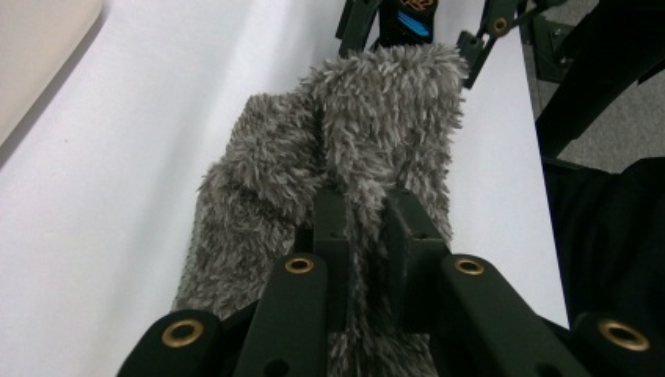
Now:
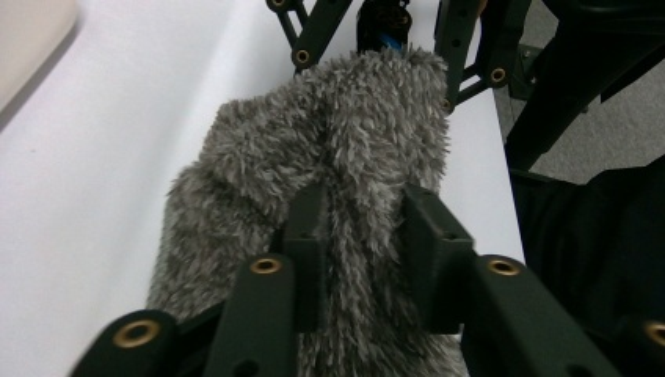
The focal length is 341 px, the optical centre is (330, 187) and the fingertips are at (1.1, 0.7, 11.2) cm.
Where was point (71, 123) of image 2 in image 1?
[101, 113]
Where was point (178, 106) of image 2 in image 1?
[203, 95]
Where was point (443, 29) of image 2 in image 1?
[489, 11]
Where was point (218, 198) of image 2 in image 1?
[243, 194]
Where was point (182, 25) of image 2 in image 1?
[206, 11]
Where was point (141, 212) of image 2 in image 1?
[171, 203]
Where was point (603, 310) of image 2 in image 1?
[634, 305]
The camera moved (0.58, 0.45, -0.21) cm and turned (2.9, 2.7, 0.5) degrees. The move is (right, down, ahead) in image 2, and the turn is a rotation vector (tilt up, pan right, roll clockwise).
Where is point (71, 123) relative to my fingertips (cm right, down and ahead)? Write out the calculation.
Same point in image 1: (101, 113)
Lens distortion: small
Corrected for the turn = (101, 113) rotated by (-2.9, -2.7, -0.5) degrees = (79, 131)
Disparity in x = 79 - 71 = 8 px, too small to triangulate
Depth ≈ 18.8 cm
Right of the camera ≈ -14.5 cm
Down from the camera ≈ -3.6 cm
From the fingertips = (right, down, depth) - fingertips = (-14.5, -3.6, 18.8) - (1.1, 0.7, 11.2) = (-15.6, -4.3, 7.6) cm
Is that point where the fingertips would close? no
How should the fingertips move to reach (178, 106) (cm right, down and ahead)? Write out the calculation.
Same point in image 1: (203, 95)
Lens distortion: small
Corrected for the turn = (203, 95) rotated by (-2.9, -2.7, -0.5) degrees = (185, 113)
Disparity in x = 185 - 178 = 7 px, too small to triangulate
Depth ≈ 20.3 cm
Right of the camera ≈ -9.2 cm
Down from the camera ≈ -4.9 cm
From the fingertips = (right, down, depth) - fingertips = (-9.2, -4.9, 20.3) - (1.1, 0.7, 11.2) = (-10.3, -5.6, 9.1) cm
Is that point where the fingertips would close? no
